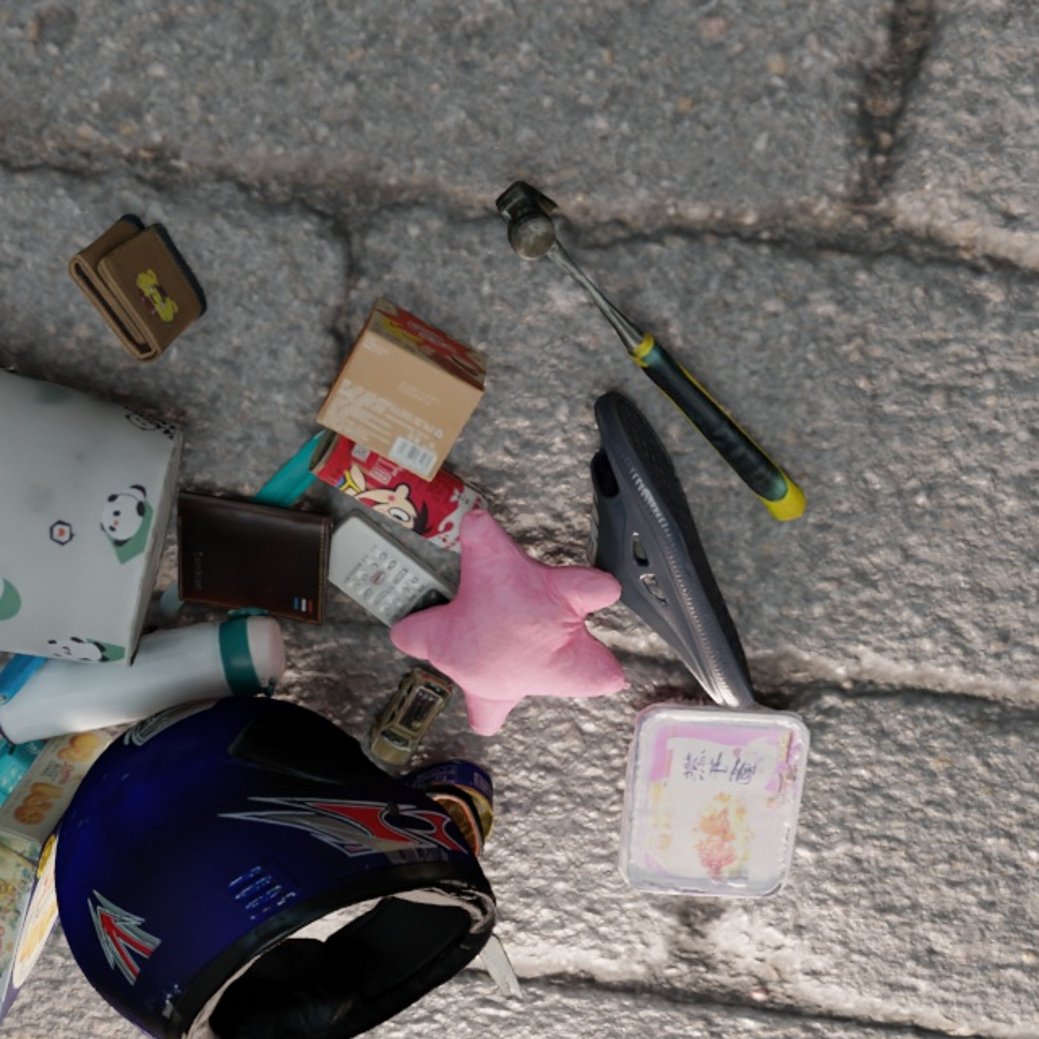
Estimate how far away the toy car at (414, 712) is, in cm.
121.1
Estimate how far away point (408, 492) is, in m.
1.08
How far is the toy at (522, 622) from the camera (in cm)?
112.4
